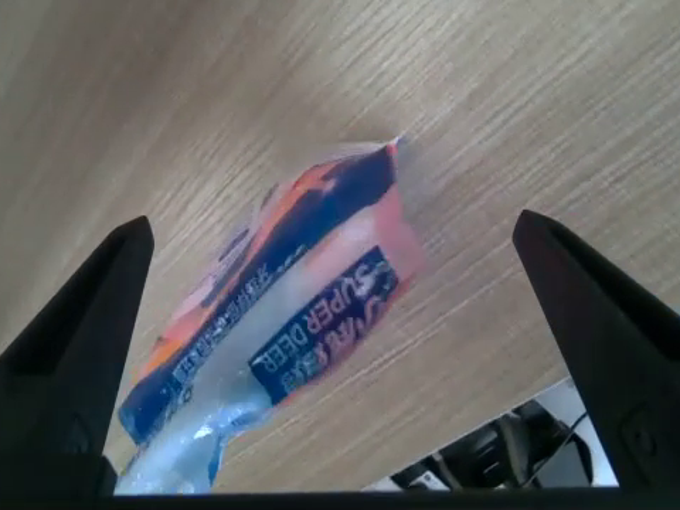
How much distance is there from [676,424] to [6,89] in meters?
0.41

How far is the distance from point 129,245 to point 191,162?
0.20 meters

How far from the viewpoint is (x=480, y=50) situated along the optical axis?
235 mm

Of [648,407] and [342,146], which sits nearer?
[648,407]

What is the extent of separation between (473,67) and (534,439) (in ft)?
2.70

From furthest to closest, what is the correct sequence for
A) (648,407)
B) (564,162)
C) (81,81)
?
(81,81), (564,162), (648,407)

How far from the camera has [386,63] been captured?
0.25 metres

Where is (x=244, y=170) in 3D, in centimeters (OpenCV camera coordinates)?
(-5.9, -5.2, 28.1)

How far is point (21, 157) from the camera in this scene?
324mm

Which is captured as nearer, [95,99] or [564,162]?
[564,162]

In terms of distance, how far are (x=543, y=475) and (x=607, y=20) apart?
863mm

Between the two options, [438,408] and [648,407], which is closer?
[648,407]

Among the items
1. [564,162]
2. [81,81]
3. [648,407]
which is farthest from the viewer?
[81,81]

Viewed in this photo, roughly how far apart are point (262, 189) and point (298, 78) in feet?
0.22

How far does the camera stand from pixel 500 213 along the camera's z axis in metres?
0.25

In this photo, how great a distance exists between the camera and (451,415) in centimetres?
28.1

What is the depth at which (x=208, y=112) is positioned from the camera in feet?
0.91

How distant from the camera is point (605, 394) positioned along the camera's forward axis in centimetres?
9.2

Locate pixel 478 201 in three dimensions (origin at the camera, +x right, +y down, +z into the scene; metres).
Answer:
(0.072, -0.028, 0.251)

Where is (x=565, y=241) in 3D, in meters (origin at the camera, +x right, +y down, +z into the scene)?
(0.049, -0.003, 0.107)

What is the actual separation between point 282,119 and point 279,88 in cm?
1.8

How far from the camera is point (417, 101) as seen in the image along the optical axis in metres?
0.25

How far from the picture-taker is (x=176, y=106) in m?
0.28
